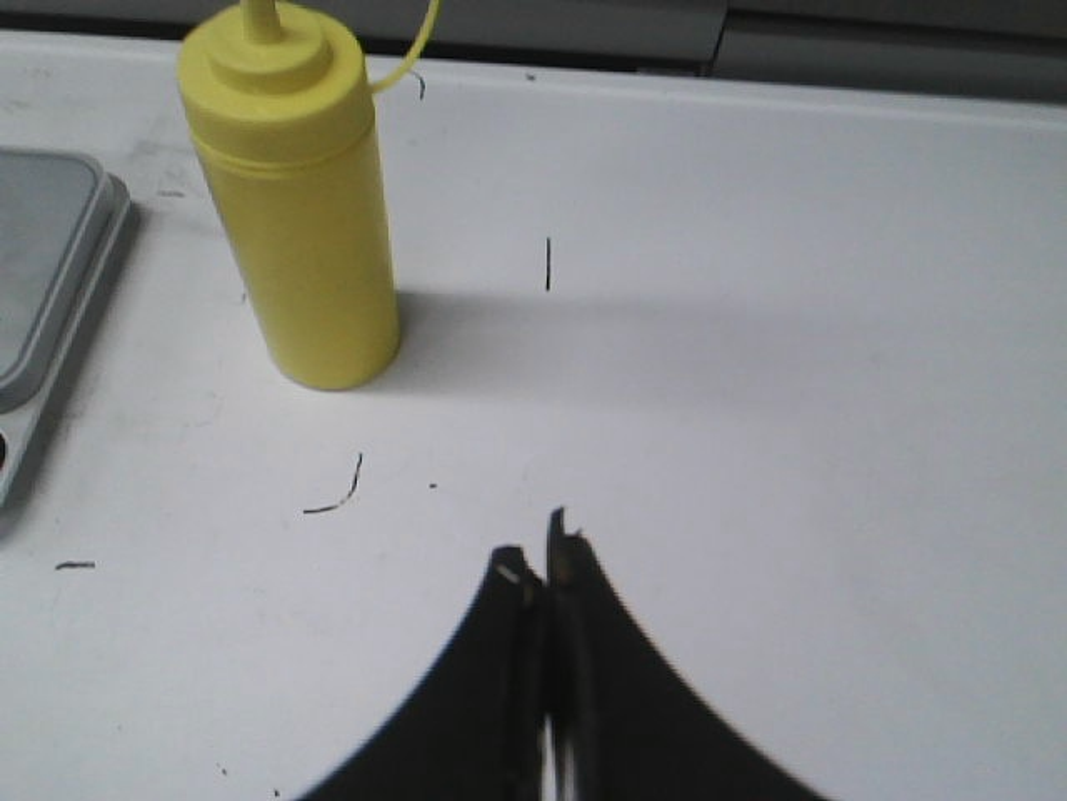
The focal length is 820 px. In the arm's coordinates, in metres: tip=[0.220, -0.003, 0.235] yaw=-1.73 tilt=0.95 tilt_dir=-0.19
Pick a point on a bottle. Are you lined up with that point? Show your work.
Bottle: pixel (300, 216)
Spot straight below the gripper: below the picture
Offset right in the picture ≈ -0.081 m
Offset up in the picture ≈ 0.174 m
Picture right, in the arm's axes = (cos(yaw), sin(yaw)) = (cos(-1.73), sin(-1.73)) = (-0.159, -0.987)
Picture up, in the arm's axes = (-sin(yaw), cos(yaw)) = (0.987, -0.159)
Move = offset right × picture right + offset up × picture up = -0.081 × (-0.159, -0.987) + 0.174 × (0.987, -0.159) = (0.185, 0.052) m
Target = tip + move = (0.220, -0.003) + (0.185, 0.052) = (0.405, 0.049) m
Length of the move = √(0.185² + 0.052²) = 0.192 m
Lined up (within 0.02 m)? 0.192 ≥ 0.02, so no
